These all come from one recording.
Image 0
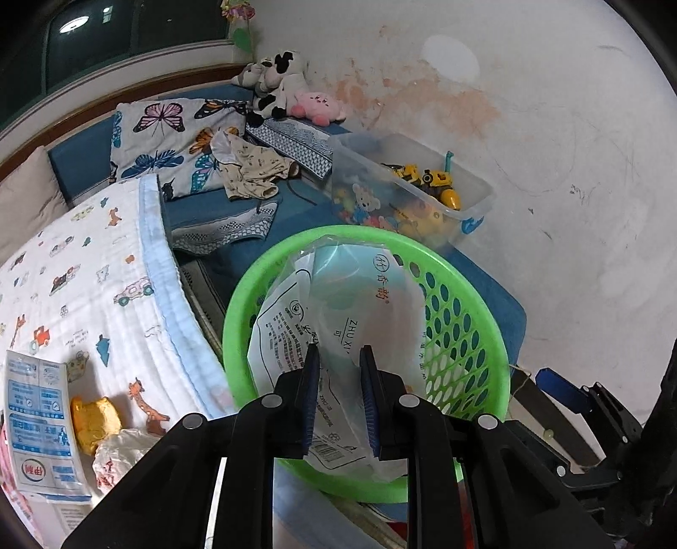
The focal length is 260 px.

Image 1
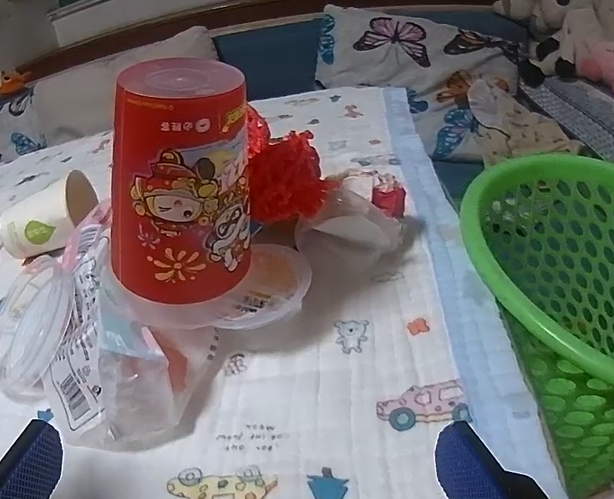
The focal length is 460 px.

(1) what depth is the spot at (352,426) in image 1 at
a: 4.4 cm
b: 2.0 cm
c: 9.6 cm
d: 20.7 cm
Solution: d: 20.7 cm
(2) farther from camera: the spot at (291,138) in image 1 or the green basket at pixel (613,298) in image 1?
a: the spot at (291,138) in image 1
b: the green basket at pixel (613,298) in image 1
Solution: b: the green basket at pixel (613,298) in image 1
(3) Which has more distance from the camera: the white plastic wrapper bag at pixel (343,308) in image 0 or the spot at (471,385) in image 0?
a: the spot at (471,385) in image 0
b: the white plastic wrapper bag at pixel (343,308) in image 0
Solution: a: the spot at (471,385) in image 0
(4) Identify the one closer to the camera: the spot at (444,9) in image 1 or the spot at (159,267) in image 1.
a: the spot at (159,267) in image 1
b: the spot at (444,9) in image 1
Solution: a: the spot at (159,267) in image 1
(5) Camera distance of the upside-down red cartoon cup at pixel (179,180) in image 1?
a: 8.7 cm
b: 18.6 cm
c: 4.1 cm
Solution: b: 18.6 cm
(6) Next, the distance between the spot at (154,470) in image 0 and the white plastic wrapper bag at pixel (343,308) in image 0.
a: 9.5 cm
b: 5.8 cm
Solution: a: 9.5 cm
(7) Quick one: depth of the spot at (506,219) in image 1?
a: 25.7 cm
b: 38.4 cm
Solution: b: 38.4 cm
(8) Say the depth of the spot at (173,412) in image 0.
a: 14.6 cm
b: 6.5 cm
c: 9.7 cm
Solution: a: 14.6 cm
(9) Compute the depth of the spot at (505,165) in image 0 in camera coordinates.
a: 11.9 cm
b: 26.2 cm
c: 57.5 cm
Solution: c: 57.5 cm
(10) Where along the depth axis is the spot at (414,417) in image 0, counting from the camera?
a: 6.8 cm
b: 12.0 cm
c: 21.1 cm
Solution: a: 6.8 cm
